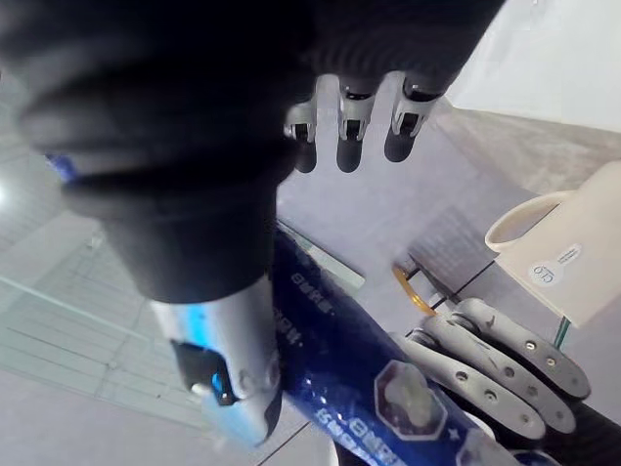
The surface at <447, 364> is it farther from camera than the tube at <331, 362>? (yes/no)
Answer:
yes
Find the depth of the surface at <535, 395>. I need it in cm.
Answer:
roughly 11.4 centimetres
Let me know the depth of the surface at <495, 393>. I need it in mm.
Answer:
roughly 109 millimetres
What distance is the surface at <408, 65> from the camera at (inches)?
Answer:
roughly 3.2 inches
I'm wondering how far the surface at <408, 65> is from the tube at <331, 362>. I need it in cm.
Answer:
roughly 8.4 centimetres
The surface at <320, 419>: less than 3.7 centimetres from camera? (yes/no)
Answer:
no
